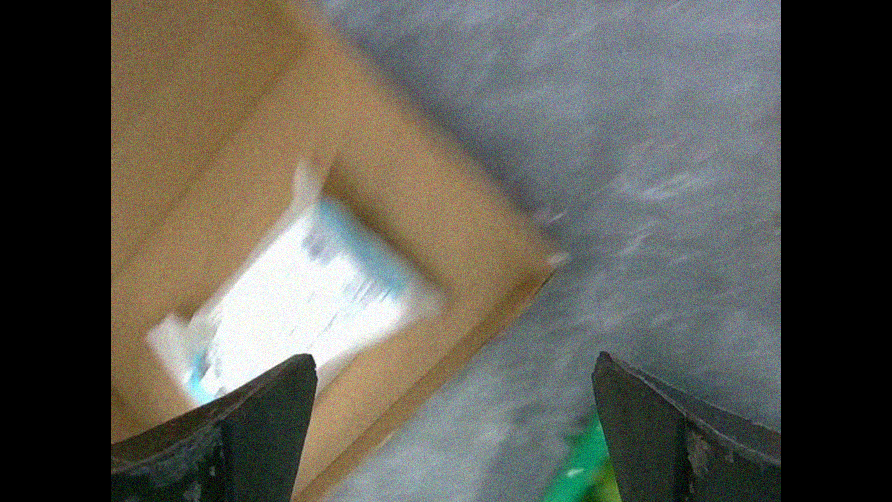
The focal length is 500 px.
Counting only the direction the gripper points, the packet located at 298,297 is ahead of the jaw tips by 3 inches.
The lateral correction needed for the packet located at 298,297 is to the left.
